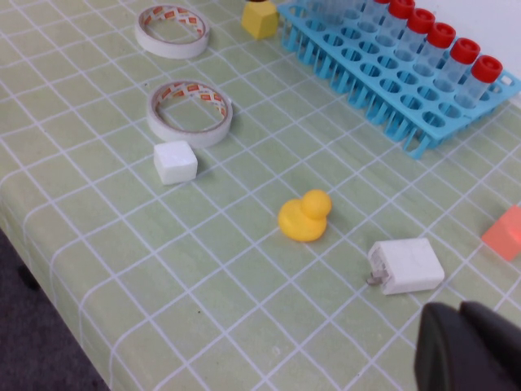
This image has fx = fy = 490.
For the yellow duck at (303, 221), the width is 2 inches.
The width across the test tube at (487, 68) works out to 1 inch.
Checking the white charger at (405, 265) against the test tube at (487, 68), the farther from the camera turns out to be the test tube.
